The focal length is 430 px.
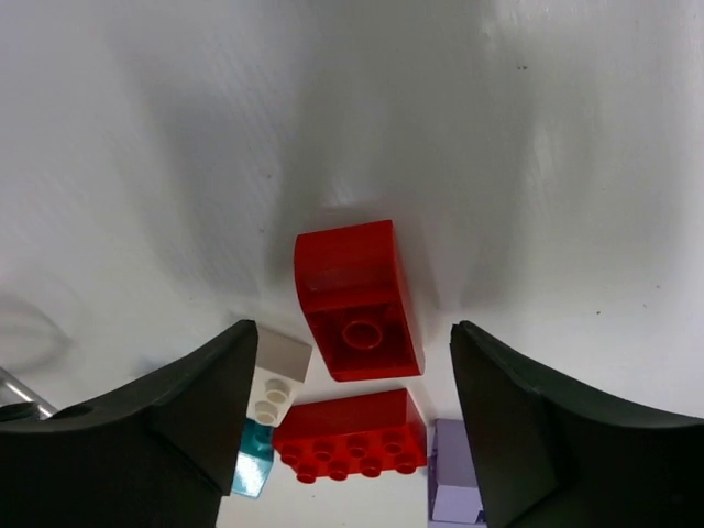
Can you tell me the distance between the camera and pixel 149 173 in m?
0.137

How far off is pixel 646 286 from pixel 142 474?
15.3cm

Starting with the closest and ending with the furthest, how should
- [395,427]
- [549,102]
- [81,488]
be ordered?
[81,488]
[549,102]
[395,427]

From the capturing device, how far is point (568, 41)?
103mm

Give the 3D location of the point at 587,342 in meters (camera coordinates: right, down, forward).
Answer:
(0.085, 0.027, 0.160)

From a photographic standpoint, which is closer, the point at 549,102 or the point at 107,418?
the point at 107,418

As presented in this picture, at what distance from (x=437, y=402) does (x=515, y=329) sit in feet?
0.173

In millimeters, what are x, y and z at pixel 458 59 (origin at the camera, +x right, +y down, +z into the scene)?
(25, -53, 108)

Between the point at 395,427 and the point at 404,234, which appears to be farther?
the point at 395,427

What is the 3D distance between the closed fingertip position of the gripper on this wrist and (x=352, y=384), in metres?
0.049

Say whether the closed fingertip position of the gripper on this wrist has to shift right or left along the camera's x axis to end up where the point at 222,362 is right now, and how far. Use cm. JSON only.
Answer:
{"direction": "left", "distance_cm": 3.4}

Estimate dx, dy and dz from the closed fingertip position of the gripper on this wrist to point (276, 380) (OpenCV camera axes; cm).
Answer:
(-2.9, 2.1, 1.6)

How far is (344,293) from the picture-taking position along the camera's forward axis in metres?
0.133

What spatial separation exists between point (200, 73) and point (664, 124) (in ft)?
0.407

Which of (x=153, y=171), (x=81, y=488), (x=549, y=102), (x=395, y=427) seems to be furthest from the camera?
(x=395, y=427)

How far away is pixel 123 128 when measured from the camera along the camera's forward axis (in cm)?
12.9

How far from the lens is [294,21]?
0.351 feet

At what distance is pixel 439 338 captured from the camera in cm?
16.7

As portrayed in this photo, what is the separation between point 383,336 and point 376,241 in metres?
0.032

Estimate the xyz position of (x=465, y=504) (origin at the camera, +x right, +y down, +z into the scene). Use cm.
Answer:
(4.4, 9.9, 18.0)

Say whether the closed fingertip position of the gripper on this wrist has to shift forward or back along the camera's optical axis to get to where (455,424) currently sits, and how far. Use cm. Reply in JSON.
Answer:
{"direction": "forward", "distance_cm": 4.7}

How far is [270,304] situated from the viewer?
0.165 meters

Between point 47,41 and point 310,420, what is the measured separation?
162 millimetres

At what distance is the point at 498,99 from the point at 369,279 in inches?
2.40

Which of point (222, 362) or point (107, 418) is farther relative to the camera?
point (222, 362)

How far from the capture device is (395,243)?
5.34 inches

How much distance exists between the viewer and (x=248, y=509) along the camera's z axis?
0.275 m
